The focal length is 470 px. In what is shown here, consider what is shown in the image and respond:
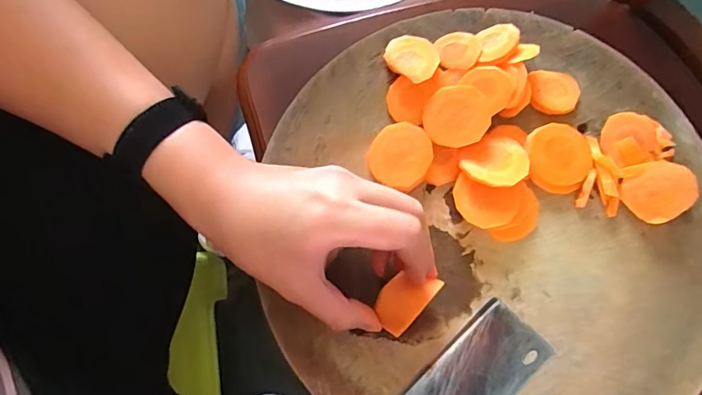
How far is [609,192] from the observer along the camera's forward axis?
0.337 m

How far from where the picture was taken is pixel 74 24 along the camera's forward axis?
0.279m

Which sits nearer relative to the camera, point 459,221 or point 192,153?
point 192,153

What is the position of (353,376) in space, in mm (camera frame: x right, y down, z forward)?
(2, 120, 315)

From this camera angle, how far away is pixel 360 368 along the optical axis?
1.038ft

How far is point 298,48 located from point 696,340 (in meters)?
0.382

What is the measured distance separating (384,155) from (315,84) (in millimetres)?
80

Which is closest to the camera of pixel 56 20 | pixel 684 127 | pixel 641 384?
pixel 56 20

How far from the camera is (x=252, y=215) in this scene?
0.267 metres

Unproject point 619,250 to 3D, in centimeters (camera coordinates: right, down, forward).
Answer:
(19.5, 3.8, 33.9)

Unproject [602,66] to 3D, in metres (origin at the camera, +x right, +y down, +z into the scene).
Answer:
(0.201, -0.105, 0.373)

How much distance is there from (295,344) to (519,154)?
0.207m

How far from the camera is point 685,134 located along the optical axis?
0.359 m

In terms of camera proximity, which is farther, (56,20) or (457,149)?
(457,149)

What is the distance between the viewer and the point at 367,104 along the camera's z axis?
1.181ft

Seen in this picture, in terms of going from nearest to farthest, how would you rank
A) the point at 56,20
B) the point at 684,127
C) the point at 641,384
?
the point at 56,20 → the point at 641,384 → the point at 684,127

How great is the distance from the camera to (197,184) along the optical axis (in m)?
0.278

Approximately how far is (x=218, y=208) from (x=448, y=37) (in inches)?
8.80

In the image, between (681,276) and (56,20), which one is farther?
(681,276)

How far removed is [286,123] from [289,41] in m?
0.103

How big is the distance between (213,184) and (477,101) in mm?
192

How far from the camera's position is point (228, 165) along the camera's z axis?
290mm

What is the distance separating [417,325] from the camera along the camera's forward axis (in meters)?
0.324
